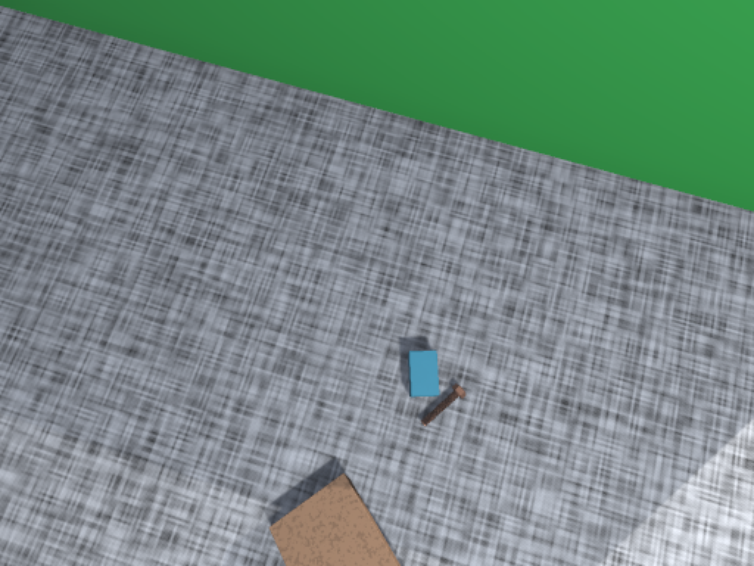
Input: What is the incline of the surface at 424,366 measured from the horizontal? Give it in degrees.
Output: 0 deg
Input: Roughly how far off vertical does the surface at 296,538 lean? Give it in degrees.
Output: 66 deg
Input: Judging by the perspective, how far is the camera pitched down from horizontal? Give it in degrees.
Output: 75 deg
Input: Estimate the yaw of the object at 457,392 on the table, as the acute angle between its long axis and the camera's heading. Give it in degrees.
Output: 49 deg
